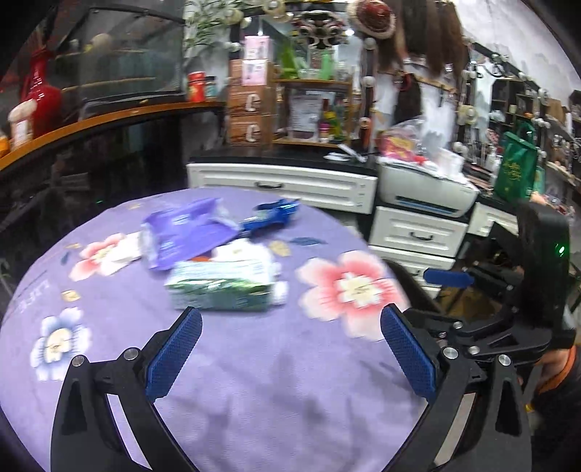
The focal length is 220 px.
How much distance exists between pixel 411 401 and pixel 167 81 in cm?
148.1

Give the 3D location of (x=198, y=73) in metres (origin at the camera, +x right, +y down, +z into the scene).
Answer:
(-0.437, -0.800, 0.751)

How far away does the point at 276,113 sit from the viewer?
981mm

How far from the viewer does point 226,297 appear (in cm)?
22.6

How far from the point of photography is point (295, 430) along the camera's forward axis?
0.136m

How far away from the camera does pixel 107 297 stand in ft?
0.772

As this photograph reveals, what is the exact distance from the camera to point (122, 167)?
1.132m

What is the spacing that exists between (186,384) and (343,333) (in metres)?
0.170

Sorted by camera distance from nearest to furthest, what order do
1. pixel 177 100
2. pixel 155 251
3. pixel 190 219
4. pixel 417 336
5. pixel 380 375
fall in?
1. pixel 417 336
2. pixel 380 375
3. pixel 155 251
4. pixel 190 219
5. pixel 177 100

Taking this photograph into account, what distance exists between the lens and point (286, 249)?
1.166ft

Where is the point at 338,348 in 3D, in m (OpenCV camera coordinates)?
(0.049, 0.107, 0.208)

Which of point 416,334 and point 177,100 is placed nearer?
point 416,334

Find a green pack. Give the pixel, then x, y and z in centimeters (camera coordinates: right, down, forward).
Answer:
(222,287), at (-7.1, 4.5, 22.0)

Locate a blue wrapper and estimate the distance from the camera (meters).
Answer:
(272, 216), 0.363 meters

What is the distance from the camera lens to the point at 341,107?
874 mm

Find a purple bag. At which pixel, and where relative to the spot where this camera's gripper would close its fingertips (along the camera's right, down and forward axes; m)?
[189,232], offset (-0.164, -0.053, 0.203)

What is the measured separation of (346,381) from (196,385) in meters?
0.140

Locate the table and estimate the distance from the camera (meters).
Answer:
(254, 381), 0.174 meters

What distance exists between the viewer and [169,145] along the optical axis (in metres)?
1.191

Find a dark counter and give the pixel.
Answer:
(109,145)

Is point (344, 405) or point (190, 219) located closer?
point (344, 405)

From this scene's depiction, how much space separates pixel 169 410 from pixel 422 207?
0.896 m
